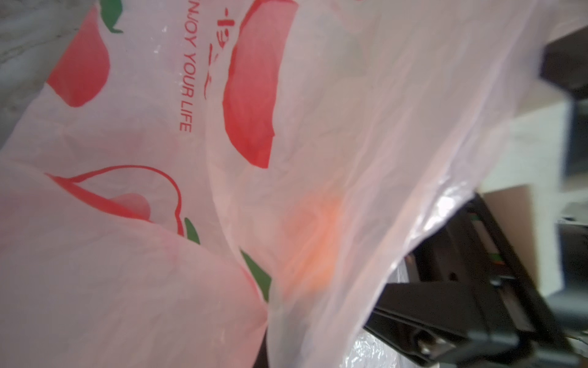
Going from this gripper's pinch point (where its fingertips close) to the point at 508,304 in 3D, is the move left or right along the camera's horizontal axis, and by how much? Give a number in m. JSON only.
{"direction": "right", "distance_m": 0.094}

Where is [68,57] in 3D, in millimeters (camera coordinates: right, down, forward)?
(-139, -79, 129)

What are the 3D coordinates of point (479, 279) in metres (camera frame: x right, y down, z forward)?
(0.083, 0.036, 0.090)

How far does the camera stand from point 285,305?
0.283 ft

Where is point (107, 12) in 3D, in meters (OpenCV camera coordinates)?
(-0.122, -0.112, 0.137)

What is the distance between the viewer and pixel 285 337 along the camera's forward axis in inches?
2.75

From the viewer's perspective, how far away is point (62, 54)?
0.418ft

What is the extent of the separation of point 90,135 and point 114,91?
1.20 inches

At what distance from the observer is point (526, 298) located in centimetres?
8.7

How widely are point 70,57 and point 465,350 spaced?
256 mm

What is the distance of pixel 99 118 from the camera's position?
13.1 centimetres

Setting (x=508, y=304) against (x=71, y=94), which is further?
(x=71, y=94)

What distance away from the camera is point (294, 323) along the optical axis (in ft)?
0.25

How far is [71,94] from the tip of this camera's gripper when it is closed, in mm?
178

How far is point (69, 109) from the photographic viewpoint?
128 millimetres

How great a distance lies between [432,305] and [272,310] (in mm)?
69

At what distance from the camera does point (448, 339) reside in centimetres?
8.5

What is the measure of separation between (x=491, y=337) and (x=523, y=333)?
2.1cm

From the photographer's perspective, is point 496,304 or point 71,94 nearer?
point 496,304

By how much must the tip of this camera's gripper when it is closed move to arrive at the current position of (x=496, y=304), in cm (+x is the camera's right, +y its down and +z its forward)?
(8.4, -0.8, -1.1)

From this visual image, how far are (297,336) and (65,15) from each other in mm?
218

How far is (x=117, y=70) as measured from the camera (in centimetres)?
13.7

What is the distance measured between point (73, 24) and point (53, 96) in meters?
0.05
